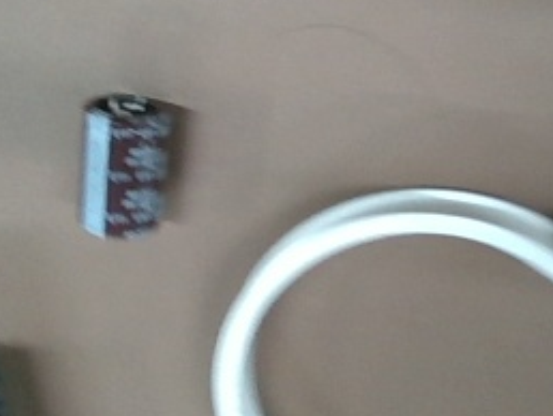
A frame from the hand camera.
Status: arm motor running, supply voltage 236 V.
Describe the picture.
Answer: A small dark cylinder with pale markings and a light stripe lies on a brownish surface near a curved white band, with a dark object at the lower left edge.
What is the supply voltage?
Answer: 236 V
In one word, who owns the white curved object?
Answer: Unknown
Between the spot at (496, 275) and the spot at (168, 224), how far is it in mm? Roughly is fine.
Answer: 129
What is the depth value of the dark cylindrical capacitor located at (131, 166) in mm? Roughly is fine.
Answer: 305
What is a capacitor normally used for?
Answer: It stores and releases electrical charge in a circuit.
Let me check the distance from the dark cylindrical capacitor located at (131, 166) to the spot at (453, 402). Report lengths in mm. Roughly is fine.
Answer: 159
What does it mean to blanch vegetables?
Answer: Boil briefly, then chill in ice water.
